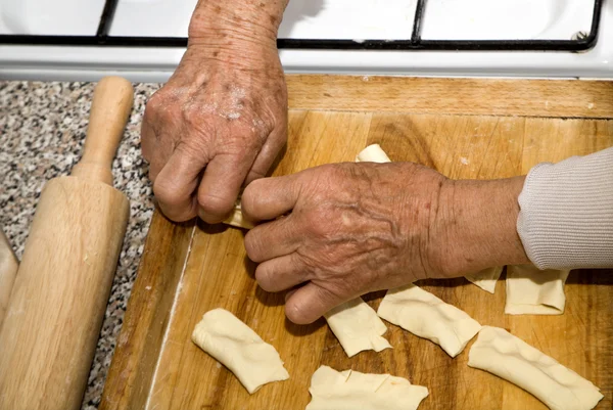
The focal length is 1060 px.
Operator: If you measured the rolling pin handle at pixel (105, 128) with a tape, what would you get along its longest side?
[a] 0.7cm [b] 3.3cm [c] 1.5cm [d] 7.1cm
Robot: d
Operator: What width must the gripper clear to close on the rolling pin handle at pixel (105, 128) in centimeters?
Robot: 2.4cm
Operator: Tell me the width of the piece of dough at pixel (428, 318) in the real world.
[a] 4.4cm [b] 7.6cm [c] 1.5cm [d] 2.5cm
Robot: d
